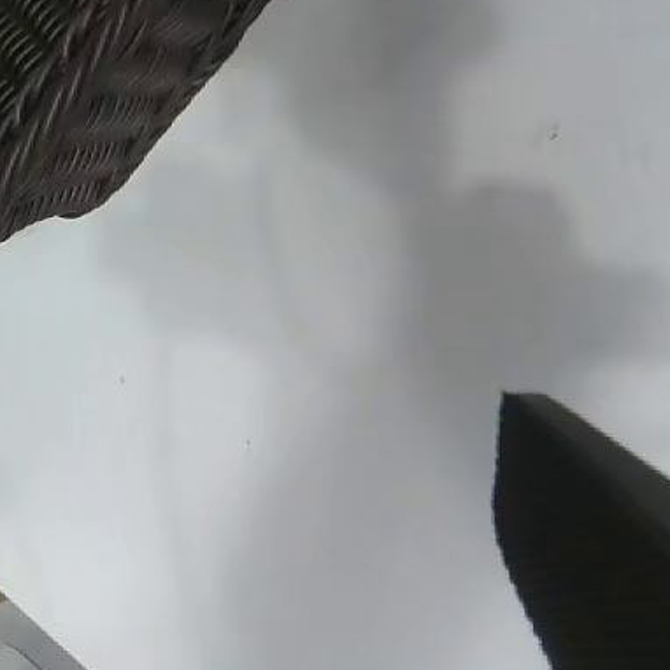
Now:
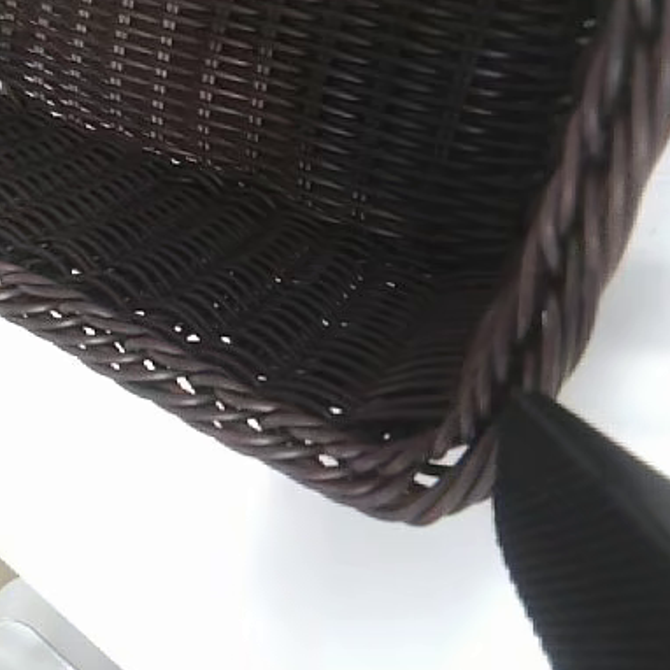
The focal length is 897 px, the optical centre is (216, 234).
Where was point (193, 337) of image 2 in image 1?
moved
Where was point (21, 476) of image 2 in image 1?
[9, 496]
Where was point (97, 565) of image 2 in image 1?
[84, 586]
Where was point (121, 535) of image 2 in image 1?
[108, 555]
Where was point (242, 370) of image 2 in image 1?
moved
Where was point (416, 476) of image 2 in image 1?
moved
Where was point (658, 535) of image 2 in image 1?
on the gripper
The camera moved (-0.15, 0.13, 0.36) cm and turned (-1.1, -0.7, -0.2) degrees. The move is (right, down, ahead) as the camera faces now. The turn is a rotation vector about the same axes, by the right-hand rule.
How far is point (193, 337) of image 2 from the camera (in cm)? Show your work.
In image 1: it moved, so can't triangulate
Depth by eye: about 20.8 cm
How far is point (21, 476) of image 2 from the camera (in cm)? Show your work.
In image 1: (9, 496)
Lens distortion: small
Without the rotation = (9, 496) rotated by (1.1, 0.7, 0.2) degrees = (21, 476)
Shift in x = 21 - 21 = 0 px, too small to triangulate
Depth by eye: about 36.0 cm
